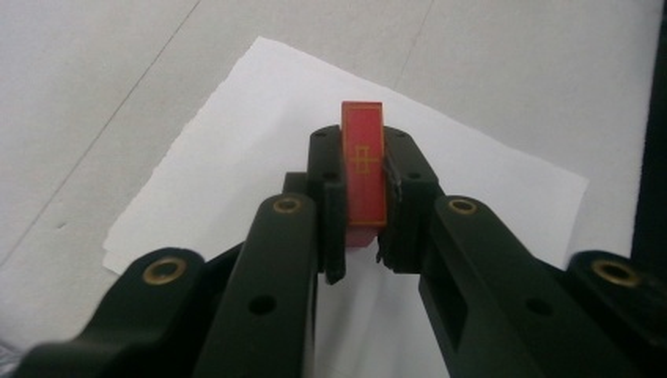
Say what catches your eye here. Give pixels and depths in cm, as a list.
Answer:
- red rectangular stamp block [362,167]: 10.0 cm

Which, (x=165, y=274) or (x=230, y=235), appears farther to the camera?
(x=230, y=235)

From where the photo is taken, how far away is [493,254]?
0.065 m

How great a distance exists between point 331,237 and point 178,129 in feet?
0.253

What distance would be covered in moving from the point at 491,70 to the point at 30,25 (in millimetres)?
190

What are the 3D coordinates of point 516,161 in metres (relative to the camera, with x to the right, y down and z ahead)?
(0.074, -0.011, 0.137)

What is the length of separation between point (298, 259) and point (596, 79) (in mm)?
168

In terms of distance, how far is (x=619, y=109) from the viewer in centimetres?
15.0

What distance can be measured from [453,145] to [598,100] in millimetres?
75

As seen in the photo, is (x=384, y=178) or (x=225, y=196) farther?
(x=225, y=196)

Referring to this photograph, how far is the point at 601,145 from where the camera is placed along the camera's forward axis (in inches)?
5.65

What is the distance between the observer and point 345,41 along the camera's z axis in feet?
0.478

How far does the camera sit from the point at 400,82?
142mm

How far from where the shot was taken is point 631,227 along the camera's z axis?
13.3 cm

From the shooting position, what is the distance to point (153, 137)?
0.410ft

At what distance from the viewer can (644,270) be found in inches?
2.52

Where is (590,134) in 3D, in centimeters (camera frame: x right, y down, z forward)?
(11.0, -2.3, 14.4)

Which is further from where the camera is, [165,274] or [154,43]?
[154,43]
